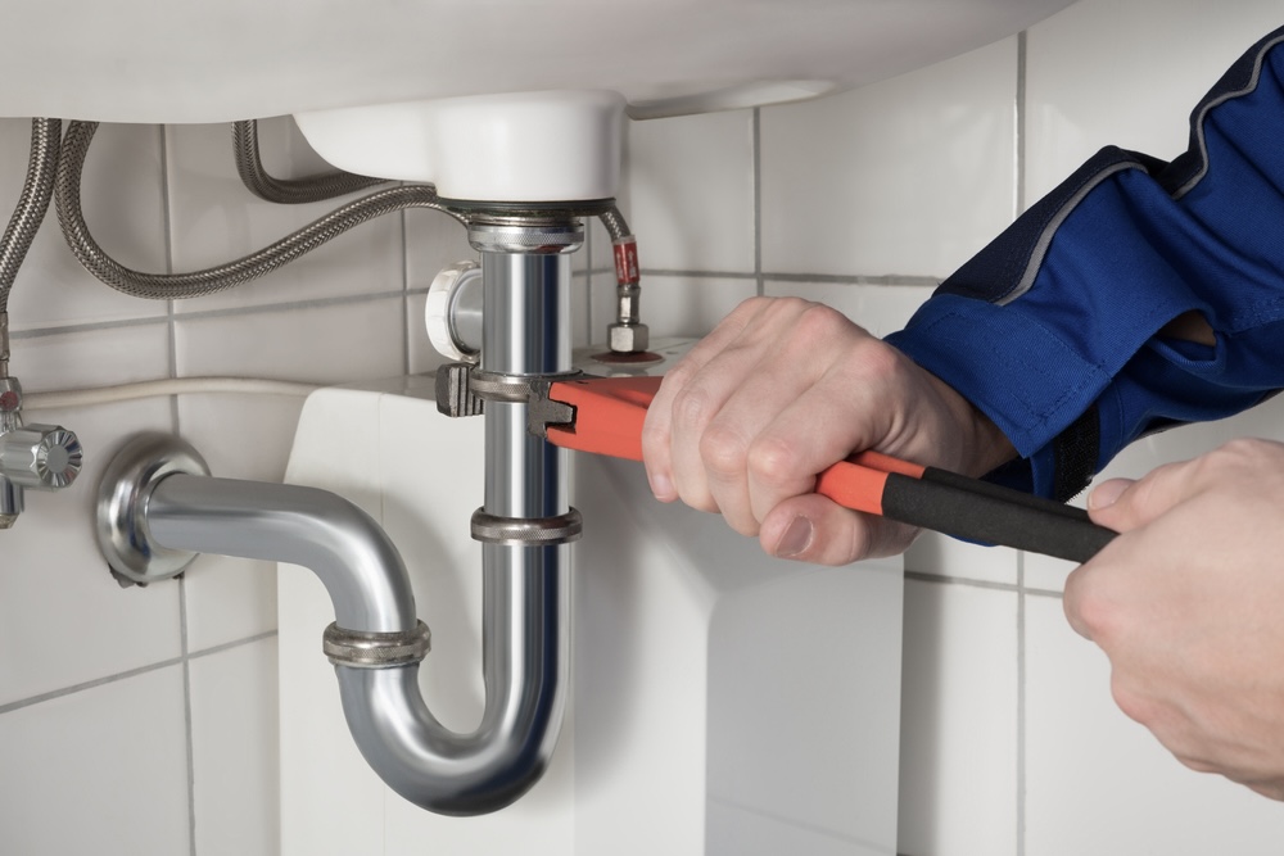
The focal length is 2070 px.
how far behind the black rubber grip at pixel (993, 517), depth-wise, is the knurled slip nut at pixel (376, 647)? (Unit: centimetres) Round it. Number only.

24

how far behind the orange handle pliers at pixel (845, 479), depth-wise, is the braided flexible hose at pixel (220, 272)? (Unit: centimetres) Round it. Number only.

23

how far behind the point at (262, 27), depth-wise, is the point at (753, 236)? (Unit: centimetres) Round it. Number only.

48

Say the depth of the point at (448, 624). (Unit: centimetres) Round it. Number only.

95

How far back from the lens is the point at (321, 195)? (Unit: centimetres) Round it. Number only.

100

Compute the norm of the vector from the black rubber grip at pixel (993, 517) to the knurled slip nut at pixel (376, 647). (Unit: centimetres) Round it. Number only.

33

